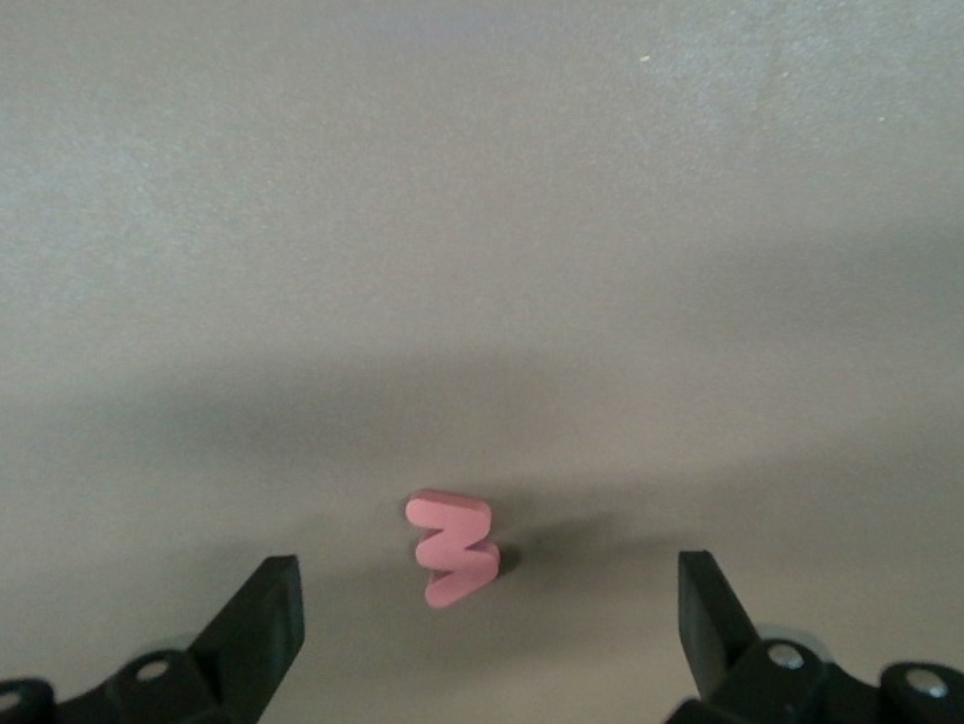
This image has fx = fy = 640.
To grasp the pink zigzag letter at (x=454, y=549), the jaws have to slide left.
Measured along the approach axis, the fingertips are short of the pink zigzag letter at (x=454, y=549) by 0.029 meters.
